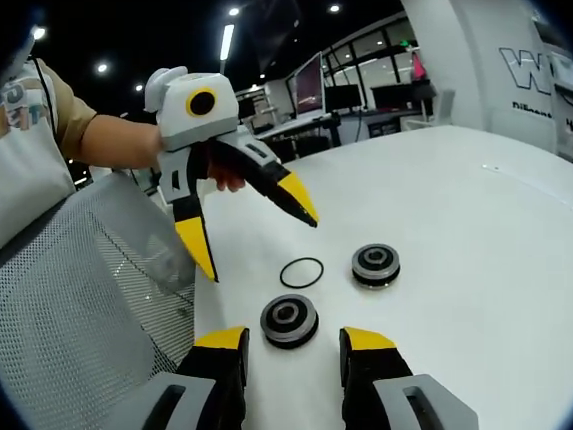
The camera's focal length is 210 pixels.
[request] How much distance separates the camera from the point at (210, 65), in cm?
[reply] 295.0 centimetres.
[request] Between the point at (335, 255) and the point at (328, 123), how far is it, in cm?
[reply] 63.7 centimetres.
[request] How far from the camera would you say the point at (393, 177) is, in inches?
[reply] 13.7 inches.
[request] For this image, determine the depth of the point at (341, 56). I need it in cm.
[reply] 319.1 centimetres.
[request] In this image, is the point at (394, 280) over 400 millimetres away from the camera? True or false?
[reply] False.
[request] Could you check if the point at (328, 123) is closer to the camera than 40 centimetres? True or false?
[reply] False.
